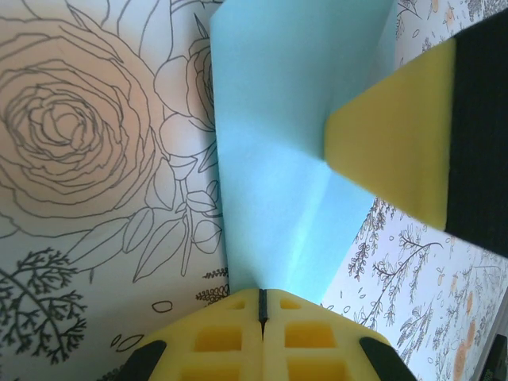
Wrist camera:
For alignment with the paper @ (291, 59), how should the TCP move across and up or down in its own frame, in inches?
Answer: Right: 0.3 inches, up: 2.6 inches.
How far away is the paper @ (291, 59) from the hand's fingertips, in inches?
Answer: Approximately 2.9 inches.
